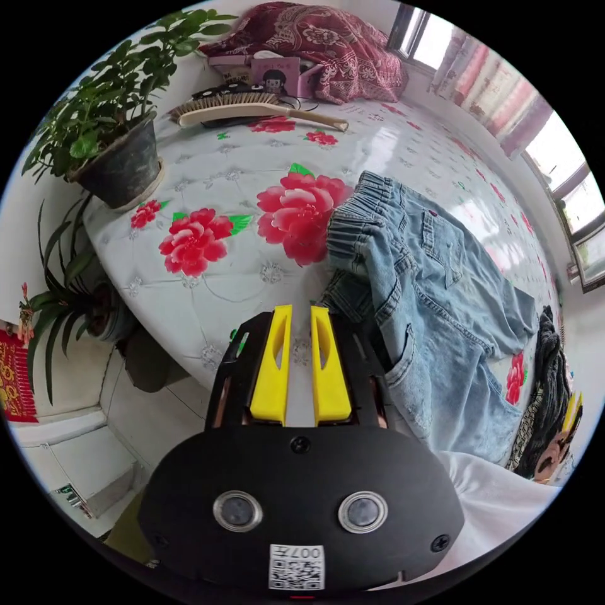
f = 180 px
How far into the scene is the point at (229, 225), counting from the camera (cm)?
From the lens, the point at (229, 225) is about 24.6 cm away.

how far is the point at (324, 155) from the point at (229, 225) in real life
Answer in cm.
The point at (229, 225) and the point at (324, 155) sit about 26.4 cm from each other.

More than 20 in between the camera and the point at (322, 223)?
No.

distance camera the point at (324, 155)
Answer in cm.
From the lens, the point at (324, 155) is about 30.2 cm away.

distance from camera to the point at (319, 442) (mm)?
Seen from the camera, the point at (319, 442) lies at a depth of 46 mm.

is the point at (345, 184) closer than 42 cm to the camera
Yes.

